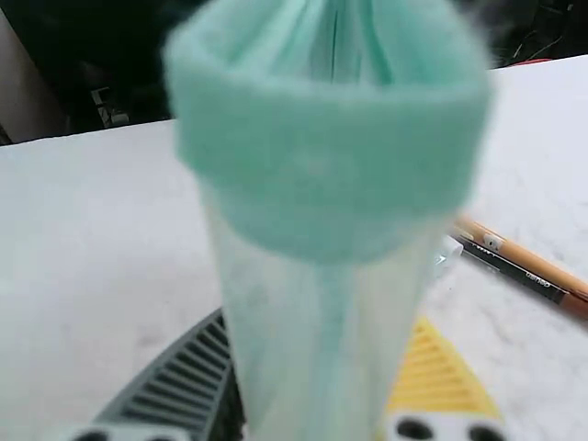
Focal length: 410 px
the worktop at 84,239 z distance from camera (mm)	325
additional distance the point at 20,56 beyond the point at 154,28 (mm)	538
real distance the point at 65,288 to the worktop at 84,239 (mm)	48
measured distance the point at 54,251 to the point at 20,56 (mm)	1062
